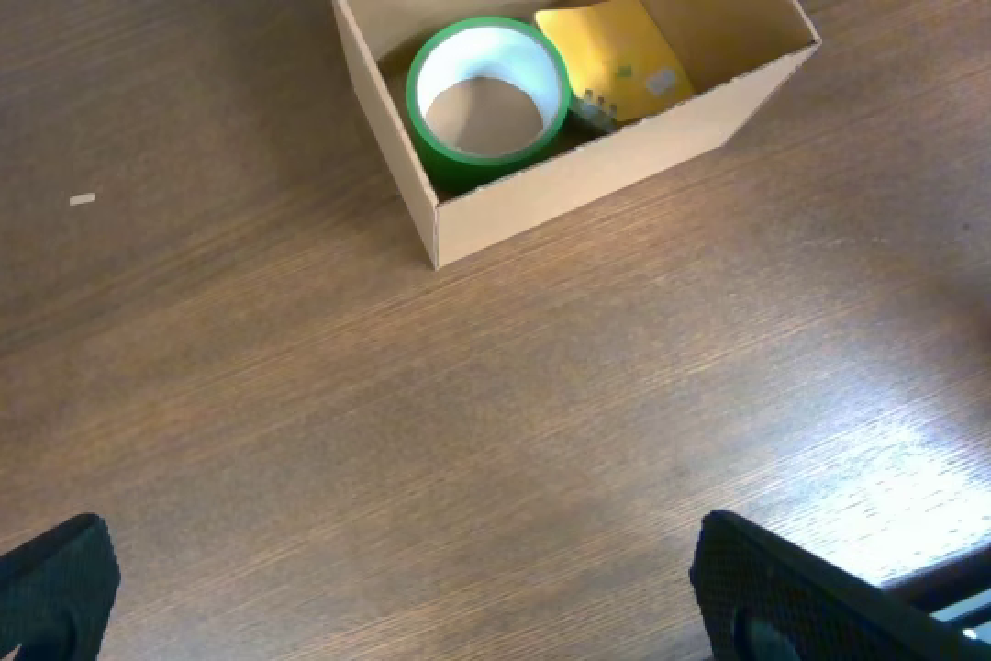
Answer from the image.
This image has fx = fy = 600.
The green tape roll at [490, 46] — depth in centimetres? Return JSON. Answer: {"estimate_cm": 35.0}
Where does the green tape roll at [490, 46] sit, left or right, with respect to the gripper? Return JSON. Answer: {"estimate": "right"}
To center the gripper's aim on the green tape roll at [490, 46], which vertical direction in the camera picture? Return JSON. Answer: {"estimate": "up"}
